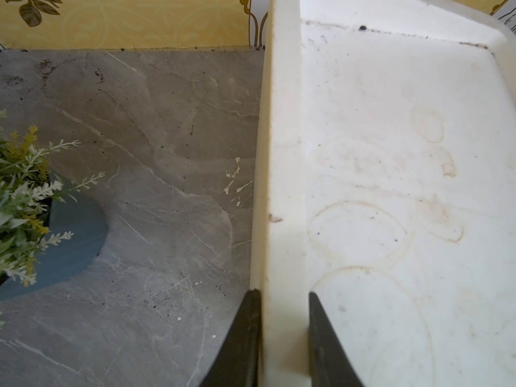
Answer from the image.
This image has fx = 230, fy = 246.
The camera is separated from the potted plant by 7 in.
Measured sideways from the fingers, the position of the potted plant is 8 in left.
